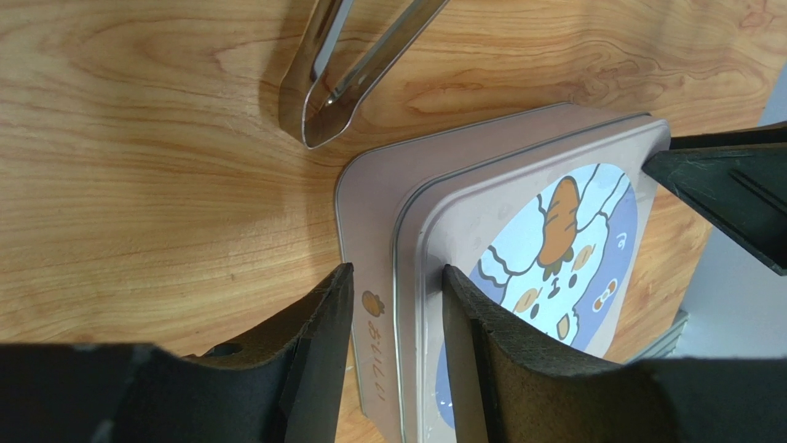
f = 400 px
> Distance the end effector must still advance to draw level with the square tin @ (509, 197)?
1.1in from the fingertips.
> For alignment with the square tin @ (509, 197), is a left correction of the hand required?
No
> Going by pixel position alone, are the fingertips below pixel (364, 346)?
No.
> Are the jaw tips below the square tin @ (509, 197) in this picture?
Yes.
